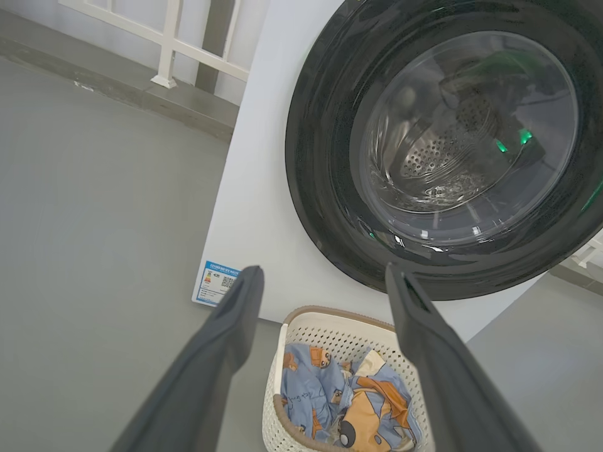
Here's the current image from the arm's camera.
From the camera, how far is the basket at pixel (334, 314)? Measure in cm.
52.9cm

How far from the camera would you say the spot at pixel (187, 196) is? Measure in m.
0.840m

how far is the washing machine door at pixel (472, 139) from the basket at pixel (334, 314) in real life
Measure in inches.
13.9in

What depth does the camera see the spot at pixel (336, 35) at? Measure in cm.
30.4cm

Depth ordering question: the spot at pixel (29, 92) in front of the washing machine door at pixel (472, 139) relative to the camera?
No

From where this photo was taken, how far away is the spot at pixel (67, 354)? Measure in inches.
18.4in

